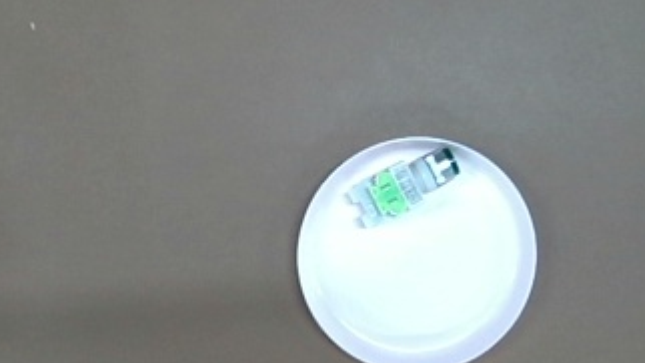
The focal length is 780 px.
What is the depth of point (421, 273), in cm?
62.0
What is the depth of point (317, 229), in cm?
61.3
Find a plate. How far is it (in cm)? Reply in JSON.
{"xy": [415, 293], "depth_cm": 62.2}
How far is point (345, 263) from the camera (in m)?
0.621
